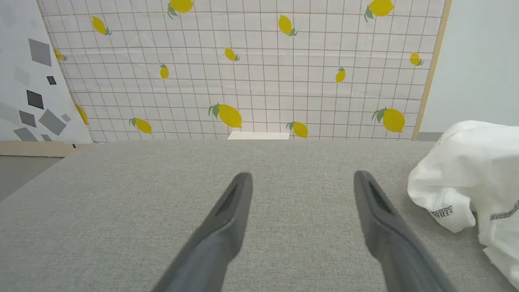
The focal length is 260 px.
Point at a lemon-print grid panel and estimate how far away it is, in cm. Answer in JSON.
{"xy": [252, 59], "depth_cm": 85.4}
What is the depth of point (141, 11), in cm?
78.9
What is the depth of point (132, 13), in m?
0.79
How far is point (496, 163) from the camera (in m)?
0.22
